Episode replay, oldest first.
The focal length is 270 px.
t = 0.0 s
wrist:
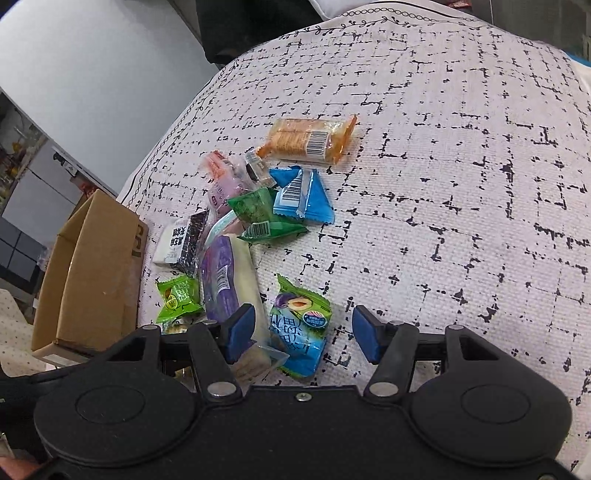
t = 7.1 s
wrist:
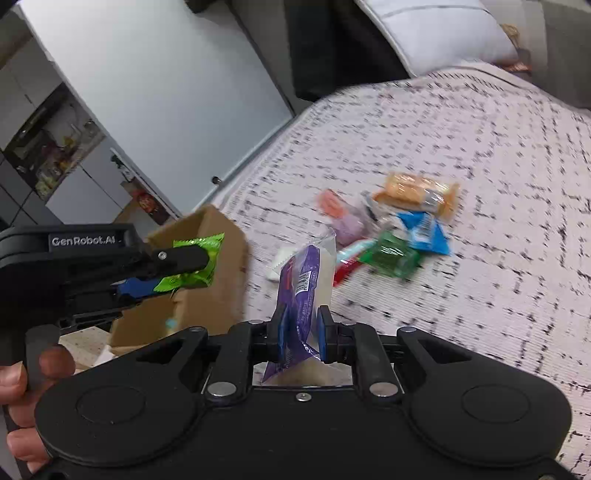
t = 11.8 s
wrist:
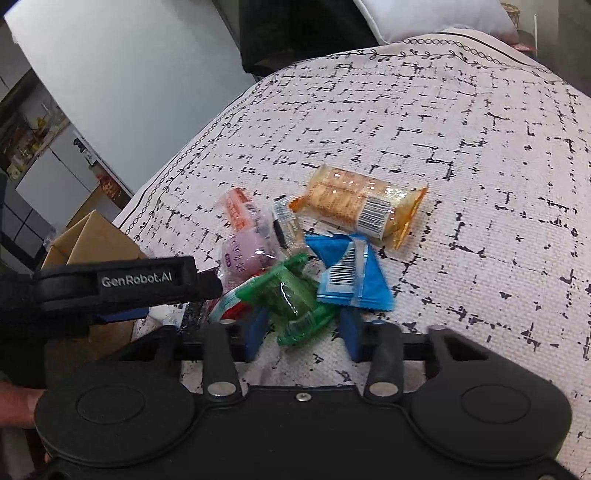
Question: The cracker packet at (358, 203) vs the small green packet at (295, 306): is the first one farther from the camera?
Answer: Yes

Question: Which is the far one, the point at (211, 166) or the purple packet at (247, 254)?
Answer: The point at (211, 166)

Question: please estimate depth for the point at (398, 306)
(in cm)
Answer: 14.5cm

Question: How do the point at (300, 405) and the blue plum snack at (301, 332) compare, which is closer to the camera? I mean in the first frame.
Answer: The point at (300, 405)

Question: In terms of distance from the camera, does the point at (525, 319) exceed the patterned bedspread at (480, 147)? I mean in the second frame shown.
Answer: No

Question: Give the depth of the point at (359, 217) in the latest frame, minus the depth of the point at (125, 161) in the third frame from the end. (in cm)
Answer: -93.1cm

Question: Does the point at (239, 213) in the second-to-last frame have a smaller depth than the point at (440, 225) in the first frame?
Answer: No

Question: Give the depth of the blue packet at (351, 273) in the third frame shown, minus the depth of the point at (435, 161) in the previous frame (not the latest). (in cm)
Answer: -17.6cm

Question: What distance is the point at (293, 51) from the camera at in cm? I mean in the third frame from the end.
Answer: 38.1cm

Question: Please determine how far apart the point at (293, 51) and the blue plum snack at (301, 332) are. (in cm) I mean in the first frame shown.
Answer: 43.7cm

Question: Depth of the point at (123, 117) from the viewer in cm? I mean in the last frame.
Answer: 94.8cm

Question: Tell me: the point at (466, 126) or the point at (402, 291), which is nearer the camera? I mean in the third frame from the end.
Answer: The point at (402, 291)

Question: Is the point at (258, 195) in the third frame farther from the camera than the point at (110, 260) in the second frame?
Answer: Yes

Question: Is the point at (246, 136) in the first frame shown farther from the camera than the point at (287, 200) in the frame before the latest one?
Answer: No

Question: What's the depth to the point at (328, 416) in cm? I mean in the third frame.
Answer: 4.9cm

